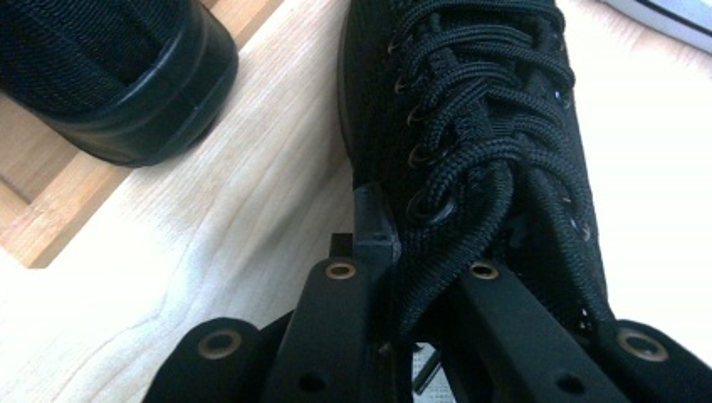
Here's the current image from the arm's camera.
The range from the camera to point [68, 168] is 17.1 centimeters.
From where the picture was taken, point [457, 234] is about 7.9 centimeters away.
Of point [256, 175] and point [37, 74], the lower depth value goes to point [37, 74].
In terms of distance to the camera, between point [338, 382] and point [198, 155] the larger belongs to point [198, 155].
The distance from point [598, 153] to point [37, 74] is 23.1 centimeters.
